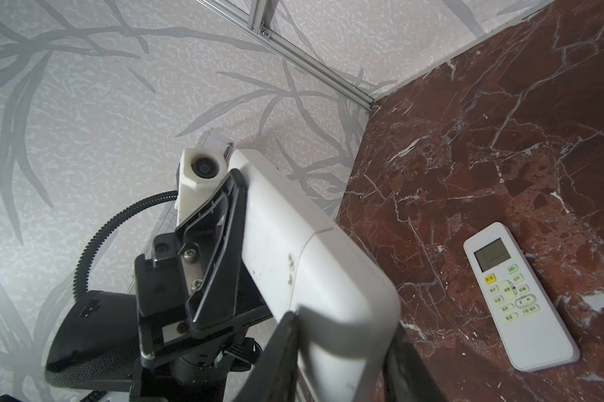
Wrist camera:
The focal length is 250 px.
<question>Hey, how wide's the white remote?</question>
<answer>around 5.5 cm</answer>
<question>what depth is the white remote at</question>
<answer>around 22.6 cm</answer>
